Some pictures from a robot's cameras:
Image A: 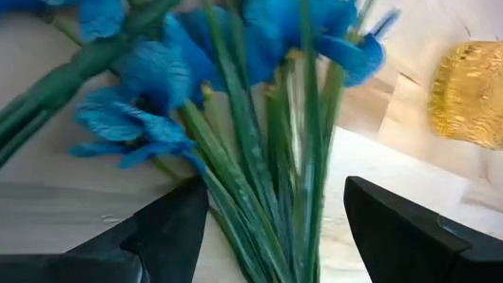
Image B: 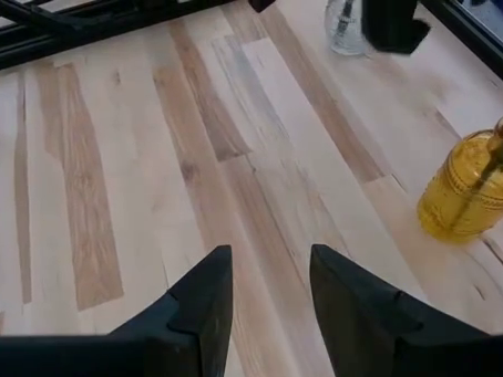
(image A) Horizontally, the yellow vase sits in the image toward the right.
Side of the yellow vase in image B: right.
